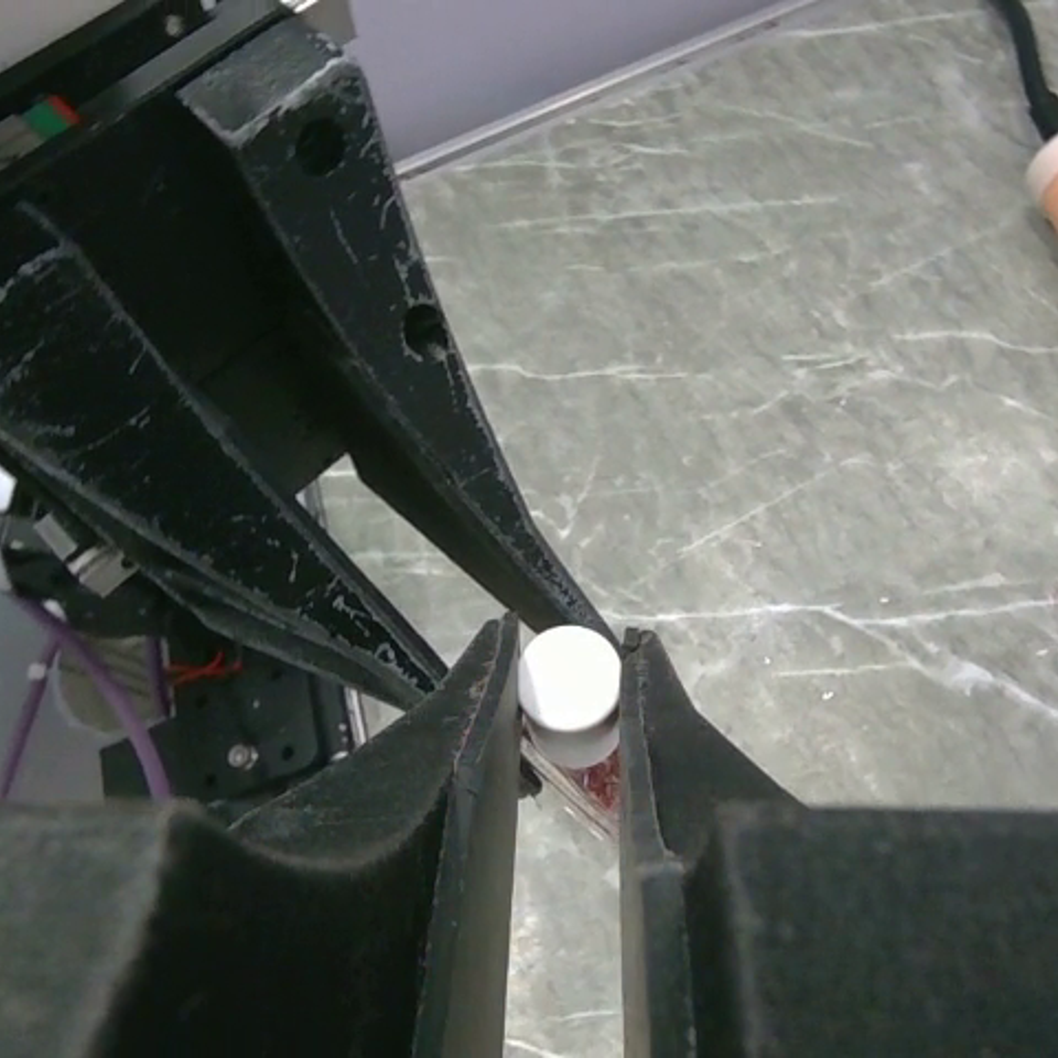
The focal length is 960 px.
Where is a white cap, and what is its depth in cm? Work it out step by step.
Position in the image: (571, 662)
Edges: (569, 627), (569, 765)
Span in the image = 765 - 627 = 138 px
Real span ≈ 2.1 cm
Distance = focal length * real span / span in the image = 960 * 2.1 / 138 = 14.6 cm
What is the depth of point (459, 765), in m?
0.088
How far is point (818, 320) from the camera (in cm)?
48.6
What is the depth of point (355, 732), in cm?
45.1
